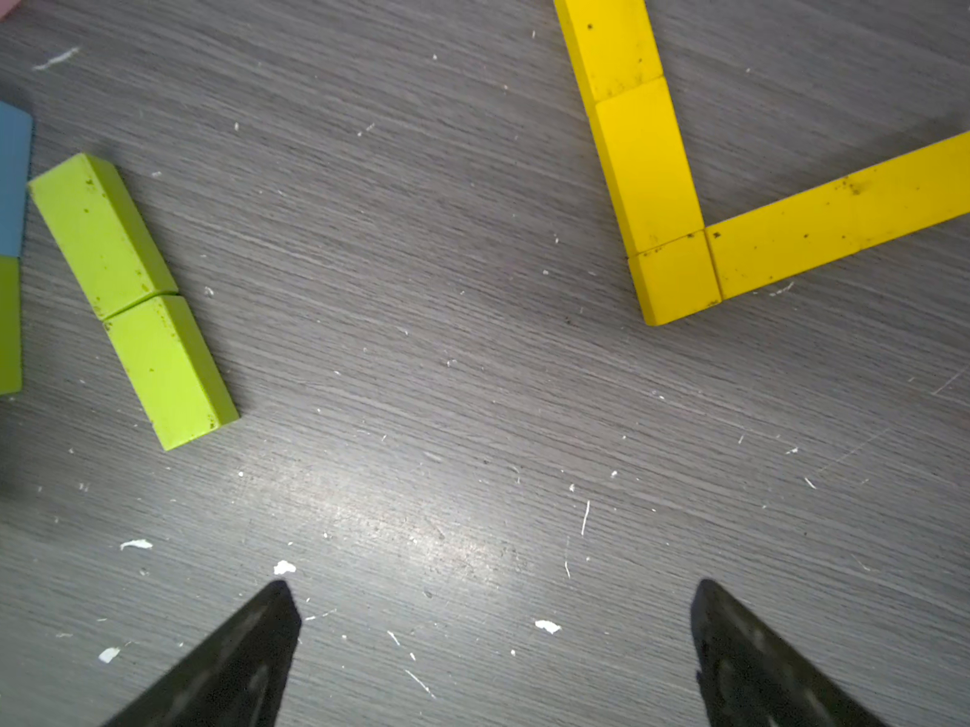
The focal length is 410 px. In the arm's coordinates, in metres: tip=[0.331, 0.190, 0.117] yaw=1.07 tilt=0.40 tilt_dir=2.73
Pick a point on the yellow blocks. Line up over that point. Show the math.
Yellow blocks: pixel (647, 164)
Spot straight below the gripper: (513, 463)
Offset right in the image ≈ 0.055 m
Offset up in the image ≈ 0.125 m
Image right, in the arm's axes = (cos(yaw), sin(yaw)) = (cos(1.07), sin(1.07)) = (0.480, 0.877)
Image up, in the arm's axes = (-sin(yaw), cos(yaw)) = (-0.877, 0.480)
Move = offset right · image right + offset up · image up = 0.055 · (0.480, 0.877) + 0.125 · (-0.877, 0.480) = (-0.083, 0.108) m
Goal = tip + move = (0.331, 0.190) + (-0.083, 0.108) = (0.248, 0.298) m
Length of the move = √((-0.083)² + 0.108²) = 0.136 m
Already lined up (within 0.02 m)? 0.136 ≥ 0.02, so no
